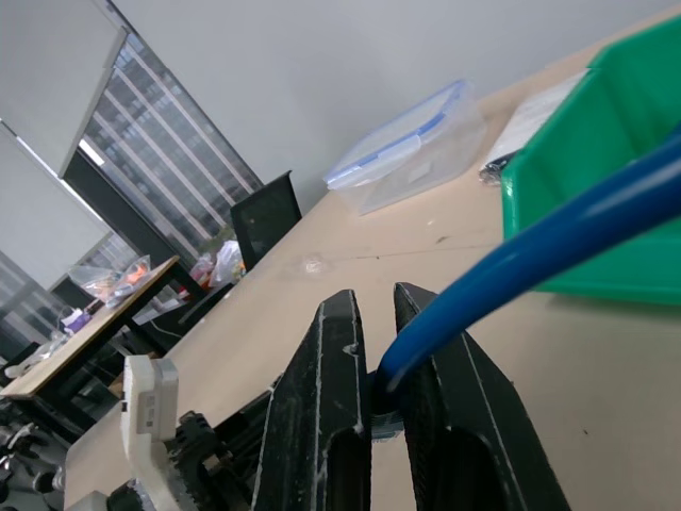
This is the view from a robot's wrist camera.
Looking through the camera, the point at [163, 411] is about 19.5 cm away.
The distance between the lens and the point at [640, 72] is 24.3 cm.
Looking through the camera, the point at [341, 43] is about 81.9 cm away.
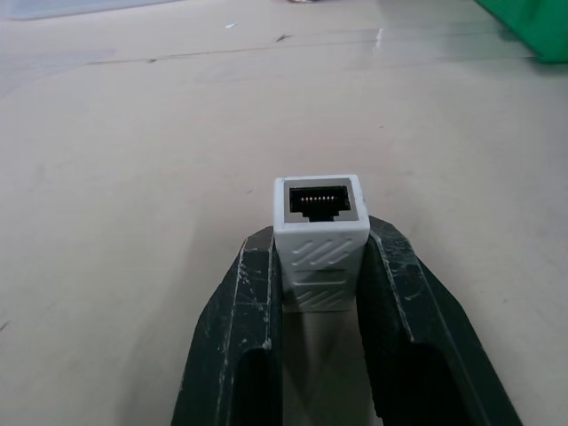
Looking through the camera, the white coupler at [321, 238] is about 7.7 cm away.
The distance between the lens and the point at [34, 239] is 11.8 cm.
Looking through the camera, the point at [303, 209] is about 8.4 cm away.
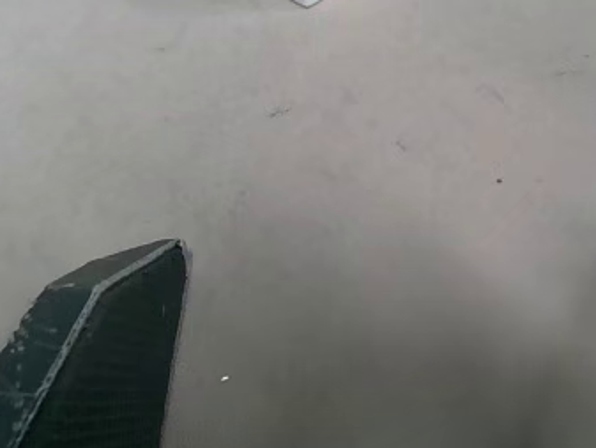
Looking through the camera, the point at [423, 7] is about 14.3 cm away.
The distance between the lens and the point at [244, 319] is 10.1 cm.
Looking through the camera, the point at [485, 248] is about 10.4 cm away.
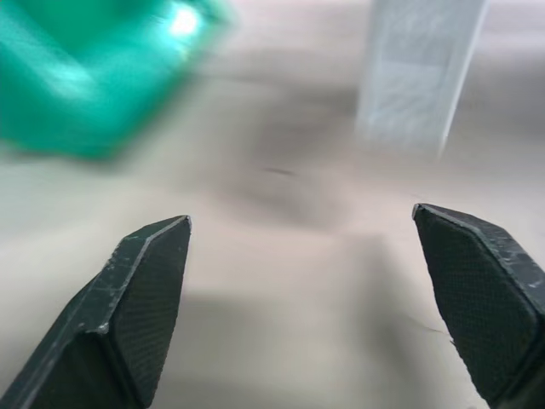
Looking through the camera, the point at [224, 201] is about 12.0 cm away.
The distance between the lens and the point at [324, 201] is 11.7 cm.
Looking through the camera, the point at [168, 273] is about 8.1 cm away.
